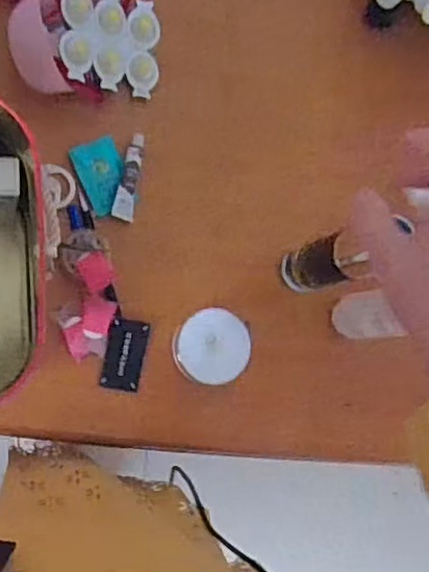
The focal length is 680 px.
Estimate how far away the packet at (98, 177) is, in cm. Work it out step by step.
Endpoints: (77, 145), (109, 216)
Real size ≈ 7.6 cm
Size in the image = √((109 − 77)² + (216 − 145)²) = 78 px
Distance = focal length × real size / size in the image = 680 × 7.6 / 78 = 66.3 cm
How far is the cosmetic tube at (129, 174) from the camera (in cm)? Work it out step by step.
Endpoints: (139, 133), (121, 221)
Real size ≈ 8.7 cm
Size in the image = √((139 − 121)² + (221 − 133)²) = 90 px
Distance = focal length × real size / size in the image = 680 × 8.7 / 90 = 65.7 cm
